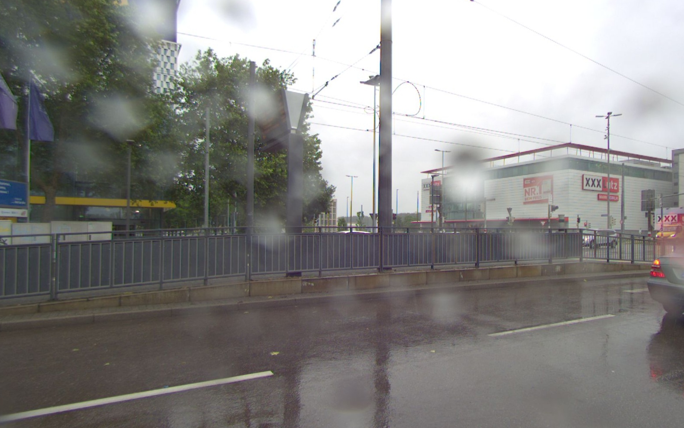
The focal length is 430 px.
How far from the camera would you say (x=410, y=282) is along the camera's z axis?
30.5 feet

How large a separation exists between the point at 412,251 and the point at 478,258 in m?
2.05

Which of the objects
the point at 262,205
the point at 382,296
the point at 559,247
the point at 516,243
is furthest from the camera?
the point at 262,205

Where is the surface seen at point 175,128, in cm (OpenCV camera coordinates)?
(-1367, -680, 3672)

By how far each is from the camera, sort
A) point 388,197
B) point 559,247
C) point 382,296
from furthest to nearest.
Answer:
point 559,247
point 388,197
point 382,296

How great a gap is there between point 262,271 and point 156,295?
1.80 metres

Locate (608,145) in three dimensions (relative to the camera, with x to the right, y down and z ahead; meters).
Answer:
(30.32, -7.53, 46.80)

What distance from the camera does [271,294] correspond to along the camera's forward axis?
25.9 feet

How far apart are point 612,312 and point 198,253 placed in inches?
277

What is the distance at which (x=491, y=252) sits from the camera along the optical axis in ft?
35.4

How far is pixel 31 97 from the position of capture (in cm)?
2933

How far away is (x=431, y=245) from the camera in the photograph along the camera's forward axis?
32.3 ft

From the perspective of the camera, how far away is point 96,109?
30215 millimetres

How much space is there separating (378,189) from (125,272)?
17.0ft

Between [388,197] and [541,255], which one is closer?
[388,197]

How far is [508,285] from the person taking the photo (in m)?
9.99

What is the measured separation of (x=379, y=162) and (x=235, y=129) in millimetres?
33971

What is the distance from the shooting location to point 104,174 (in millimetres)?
37832

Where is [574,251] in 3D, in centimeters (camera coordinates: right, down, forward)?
(699, 109, 1236)

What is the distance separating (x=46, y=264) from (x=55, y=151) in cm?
3176

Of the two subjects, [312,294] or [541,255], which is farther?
[541,255]

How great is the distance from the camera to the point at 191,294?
7386 millimetres

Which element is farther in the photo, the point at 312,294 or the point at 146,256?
the point at 312,294
